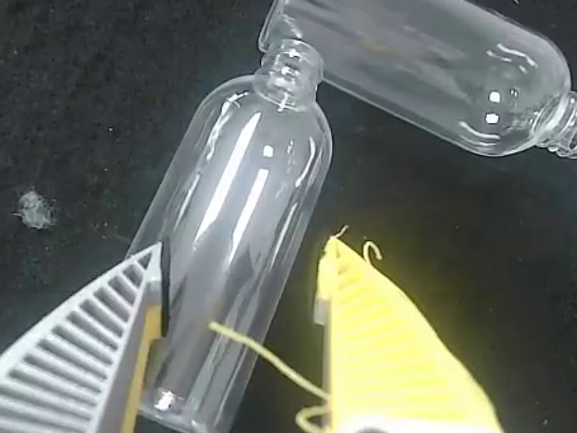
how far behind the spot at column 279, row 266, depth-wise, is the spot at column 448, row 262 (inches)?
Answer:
1.7 inches.
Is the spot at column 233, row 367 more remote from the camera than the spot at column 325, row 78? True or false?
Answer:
False.
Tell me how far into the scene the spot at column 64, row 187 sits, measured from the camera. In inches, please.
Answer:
6.7 inches.
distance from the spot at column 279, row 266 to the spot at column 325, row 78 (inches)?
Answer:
2.3 inches.
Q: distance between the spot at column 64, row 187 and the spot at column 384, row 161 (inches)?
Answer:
4.2 inches.
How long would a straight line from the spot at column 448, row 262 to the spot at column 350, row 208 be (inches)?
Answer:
1.4 inches.
